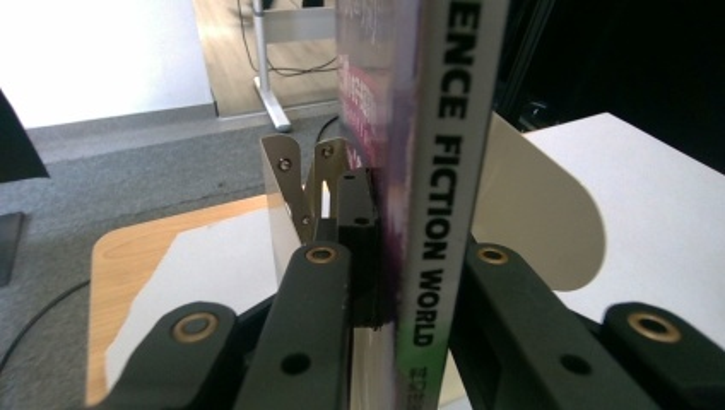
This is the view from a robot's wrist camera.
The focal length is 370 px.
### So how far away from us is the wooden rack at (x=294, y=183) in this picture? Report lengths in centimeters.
Approximately 23.0 centimeters.

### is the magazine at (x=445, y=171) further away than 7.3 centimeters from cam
No.

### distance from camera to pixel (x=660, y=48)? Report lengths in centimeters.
Approximately 116.8 centimeters.

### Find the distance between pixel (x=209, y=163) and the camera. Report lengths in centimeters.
Approximately 152.4 centimeters.

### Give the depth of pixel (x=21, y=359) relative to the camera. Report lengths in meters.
Approximately 0.907 meters.

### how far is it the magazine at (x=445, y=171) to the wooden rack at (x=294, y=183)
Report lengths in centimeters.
Approximately 18.5 centimeters.

